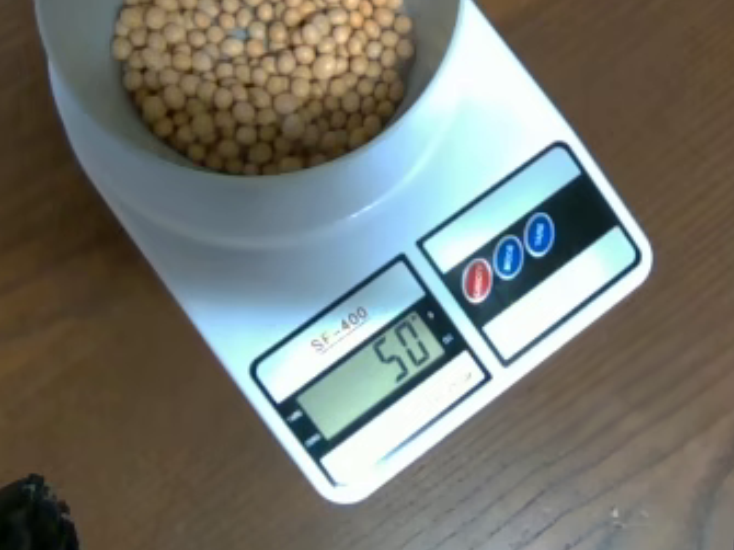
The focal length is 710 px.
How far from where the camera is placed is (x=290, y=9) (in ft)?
0.762

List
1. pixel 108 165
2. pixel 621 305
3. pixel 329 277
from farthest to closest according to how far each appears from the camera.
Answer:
1. pixel 621 305
2. pixel 329 277
3. pixel 108 165

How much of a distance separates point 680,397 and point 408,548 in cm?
11.8

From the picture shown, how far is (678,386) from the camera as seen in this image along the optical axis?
0.879 ft

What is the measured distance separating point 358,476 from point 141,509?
8.0 centimetres

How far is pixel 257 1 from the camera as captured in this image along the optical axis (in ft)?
0.759

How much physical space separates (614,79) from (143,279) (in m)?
0.202

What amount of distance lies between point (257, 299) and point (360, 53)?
89mm

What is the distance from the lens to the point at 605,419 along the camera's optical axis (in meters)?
0.266

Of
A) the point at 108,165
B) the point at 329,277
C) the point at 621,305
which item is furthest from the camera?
the point at 621,305

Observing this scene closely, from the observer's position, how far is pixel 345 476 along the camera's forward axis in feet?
0.805

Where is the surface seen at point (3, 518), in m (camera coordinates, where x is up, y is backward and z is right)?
(-0.029, -0.087, -0.043)

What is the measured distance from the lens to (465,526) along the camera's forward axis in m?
0.259

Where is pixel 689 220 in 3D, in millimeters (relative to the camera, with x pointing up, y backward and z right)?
(22, -278, 129)

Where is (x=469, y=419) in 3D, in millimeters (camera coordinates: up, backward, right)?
(-54, -264, 39)

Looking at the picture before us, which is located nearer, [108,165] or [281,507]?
[108,165]

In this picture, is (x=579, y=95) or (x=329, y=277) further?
(x=579, y=95)

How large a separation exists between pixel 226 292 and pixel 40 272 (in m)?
0.077

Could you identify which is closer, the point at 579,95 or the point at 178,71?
the point at 178,71

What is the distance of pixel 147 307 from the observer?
0.882ft

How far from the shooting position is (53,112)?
279mm

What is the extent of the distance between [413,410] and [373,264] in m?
0.053

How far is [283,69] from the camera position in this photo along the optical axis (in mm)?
228
